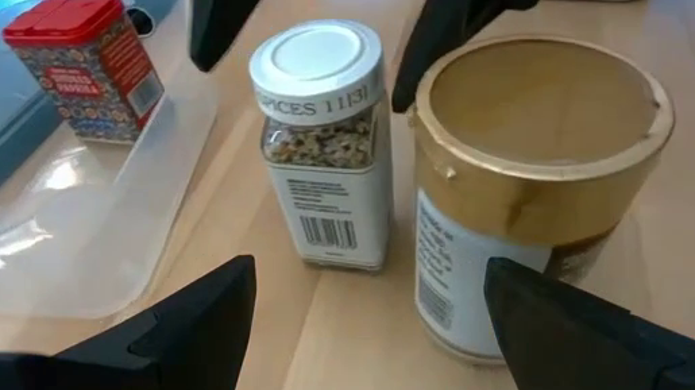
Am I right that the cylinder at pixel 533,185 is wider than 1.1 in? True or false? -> True.
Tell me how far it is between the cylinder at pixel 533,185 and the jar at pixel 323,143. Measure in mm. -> 71
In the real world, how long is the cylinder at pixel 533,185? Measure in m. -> 0.107
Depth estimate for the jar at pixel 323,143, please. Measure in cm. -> 14.6
